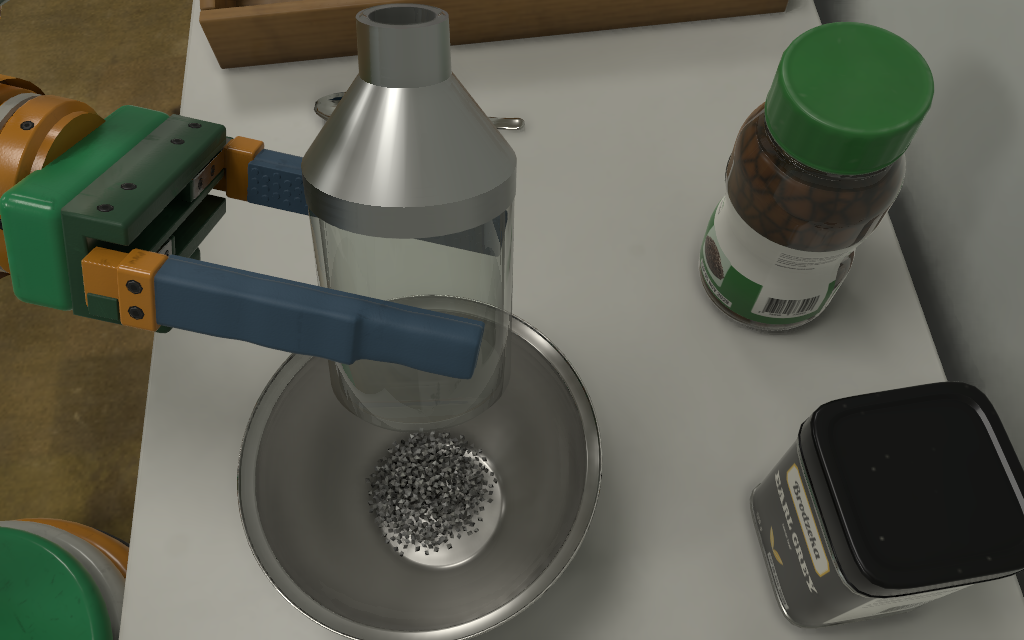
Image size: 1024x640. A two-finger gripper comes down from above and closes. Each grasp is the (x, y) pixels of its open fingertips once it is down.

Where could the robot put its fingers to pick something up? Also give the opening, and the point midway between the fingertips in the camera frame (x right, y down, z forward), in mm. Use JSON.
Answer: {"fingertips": [[739, 100], [925, 169]], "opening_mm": 86, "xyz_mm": [143, -84, 381]}

